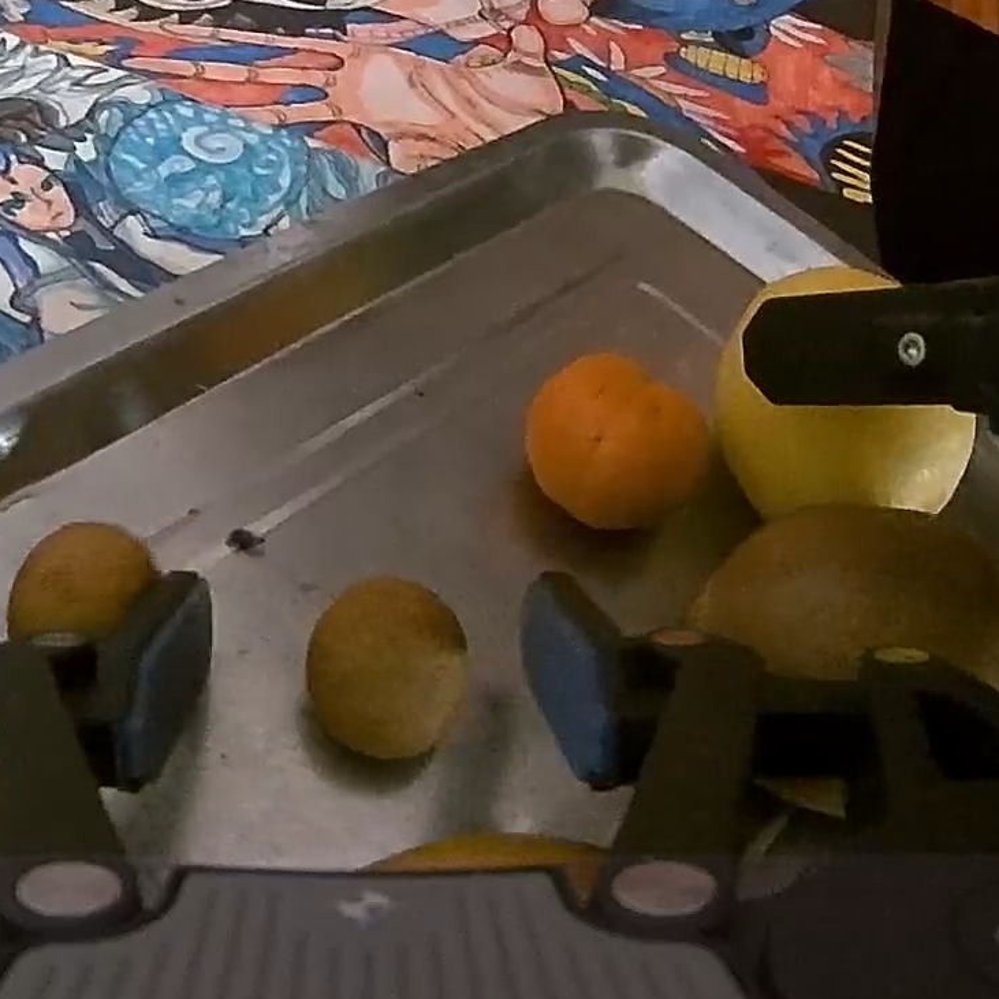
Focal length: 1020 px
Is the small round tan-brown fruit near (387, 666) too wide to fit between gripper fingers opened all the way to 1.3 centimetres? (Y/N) Y
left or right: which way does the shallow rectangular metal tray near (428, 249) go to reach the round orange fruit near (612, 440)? Right
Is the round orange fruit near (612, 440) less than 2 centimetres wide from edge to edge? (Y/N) N
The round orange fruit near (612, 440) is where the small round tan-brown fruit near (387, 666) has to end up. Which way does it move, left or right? Right
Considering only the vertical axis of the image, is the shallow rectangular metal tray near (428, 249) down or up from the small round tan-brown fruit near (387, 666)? Up
